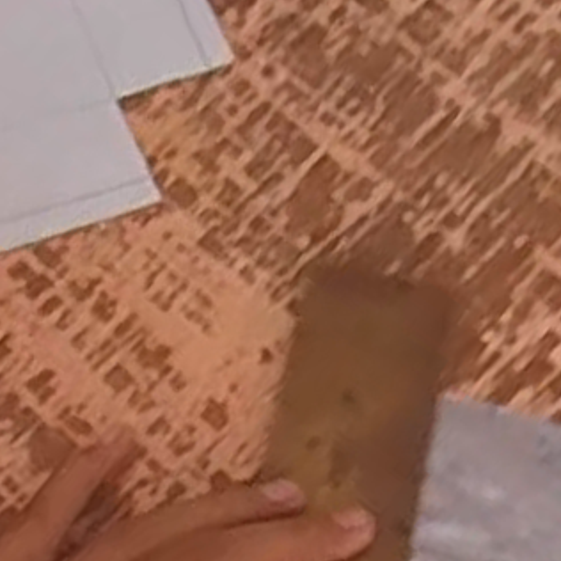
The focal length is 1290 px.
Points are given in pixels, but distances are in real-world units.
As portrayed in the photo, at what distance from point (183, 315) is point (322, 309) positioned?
0.148 feet

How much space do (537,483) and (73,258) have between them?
16.5 cm

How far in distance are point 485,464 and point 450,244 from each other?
0.265 feet

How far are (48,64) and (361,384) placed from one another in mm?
163

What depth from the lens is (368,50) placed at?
48.4 centimetres

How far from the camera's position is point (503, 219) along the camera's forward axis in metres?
0.454

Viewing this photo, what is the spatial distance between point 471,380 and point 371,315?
38 millimetres

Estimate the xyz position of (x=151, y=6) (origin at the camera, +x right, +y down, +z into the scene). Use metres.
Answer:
(-0.048, -0.100, 0.480)

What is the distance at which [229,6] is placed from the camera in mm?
486

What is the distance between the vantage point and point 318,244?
0.439 m

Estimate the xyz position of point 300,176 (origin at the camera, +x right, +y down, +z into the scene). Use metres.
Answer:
(0.007, -0.036, 0.453)

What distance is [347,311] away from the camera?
42.5 cm

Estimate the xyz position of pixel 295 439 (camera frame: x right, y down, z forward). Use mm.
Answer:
(5, 49, 394)

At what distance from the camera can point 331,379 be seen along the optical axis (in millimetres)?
409

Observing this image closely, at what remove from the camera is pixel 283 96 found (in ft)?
1.540

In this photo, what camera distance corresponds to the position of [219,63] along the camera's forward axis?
1.555 feet

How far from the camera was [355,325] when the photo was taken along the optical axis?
422mm

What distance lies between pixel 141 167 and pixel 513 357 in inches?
5.52
